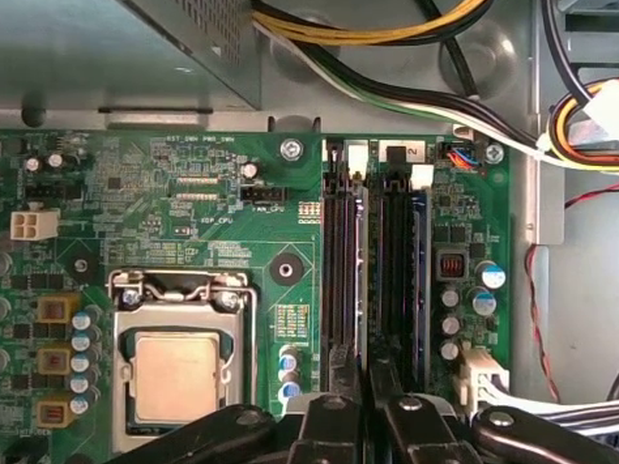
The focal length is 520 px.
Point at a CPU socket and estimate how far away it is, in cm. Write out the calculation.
Position in the image: (183, 350)
Edge pixels: (113, 361), (255, 357)
Size in the image = sqrt((255 - 113)**2 + (361 - 357)**2) = 142 px
Physical size ~ 5.0 cm
Distance from the camera = focal length * physical size / size in the image = 520 * 5.0 / 142 = 18.3 cm
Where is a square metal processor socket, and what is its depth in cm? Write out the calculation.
Position in the image: (175, 386)
Edge pixels: (133, 378), (218, 378)
Size in the image = 218 - 133 = 85 px
Physical size ~ 3.0 cm
Distance from the camera = focal length * physical size / size in the image = 520 * 3.0 / 85 = 18.4 cm
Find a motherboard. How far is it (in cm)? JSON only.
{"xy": [119, 285], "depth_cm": 18.5}
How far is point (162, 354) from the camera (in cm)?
18.1
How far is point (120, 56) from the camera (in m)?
0.108
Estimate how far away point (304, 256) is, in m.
0.186
